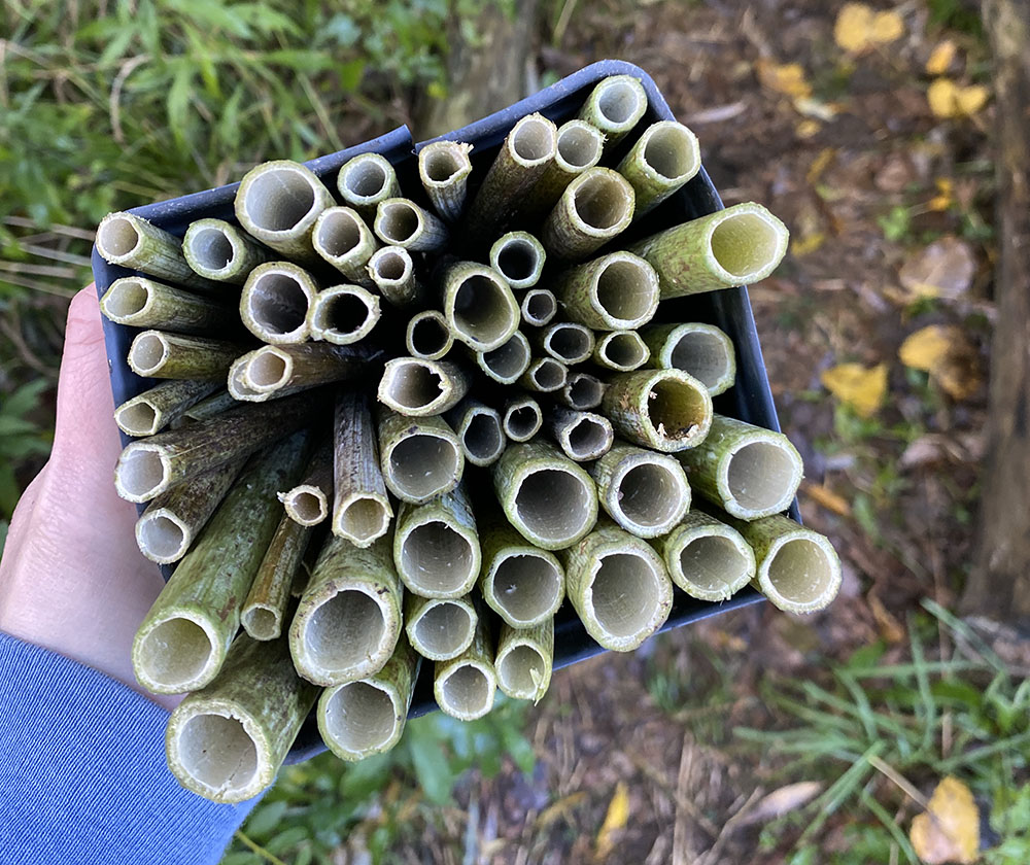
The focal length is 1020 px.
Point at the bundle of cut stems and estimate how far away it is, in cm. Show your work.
Pixel: (432, 410)
Opposite edges: (133, 647), (782, 225)
Apparent span = √((782 - 133)² + (647 - 225)²) = 774 px
Actual span ≈ 14.5 cm
Depth = focal length × actual span / apparent span = 1020 × 14.5 / 774 = 19.1 cm
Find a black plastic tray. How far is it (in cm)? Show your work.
Pixel: (484, 152)
Opposite edges: (134, 209), (767, 389)
Apparent span = √((767 - 134)² + (389 - 209)²) = 658 px
Actual span ≈ 13.6 cm
Depth = focal length × actual span / apparent span = 1020 × 13.6 / 658 = 21.1 cm
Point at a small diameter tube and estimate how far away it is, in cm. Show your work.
Pixel: (214, 581)
Opposite edges: (155, 692), (299, 433)
Apparent span = √((299 - 155)² + (692 - 433)²) = 296 px
Actual span ≈ 5.4 cm
Depth = focal length × actual span / apparent span = 1020 × 5.4 / 296 = 18.6 cm
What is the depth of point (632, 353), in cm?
19.5
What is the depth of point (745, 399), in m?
0.220
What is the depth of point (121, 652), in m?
0.266
